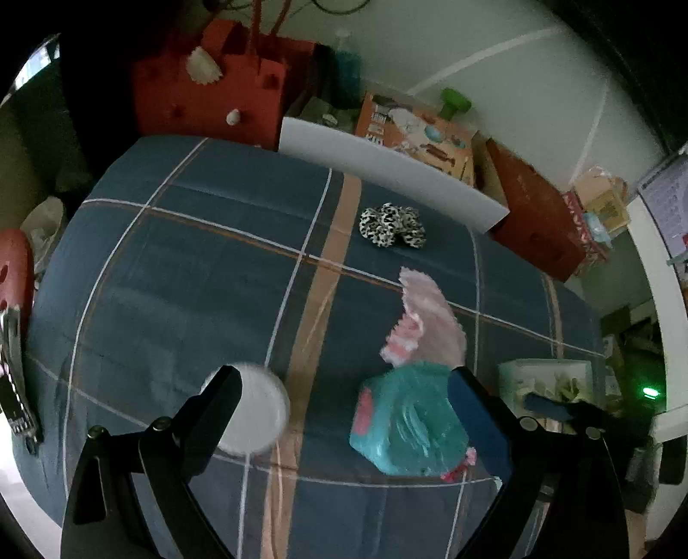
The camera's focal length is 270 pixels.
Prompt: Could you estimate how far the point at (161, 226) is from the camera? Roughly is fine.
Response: 23 centimeters.

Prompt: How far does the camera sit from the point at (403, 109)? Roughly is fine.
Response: 41 centimeters.

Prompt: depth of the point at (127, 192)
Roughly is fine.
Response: 23 centimeters.

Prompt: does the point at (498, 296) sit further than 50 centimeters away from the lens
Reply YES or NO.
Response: NO.

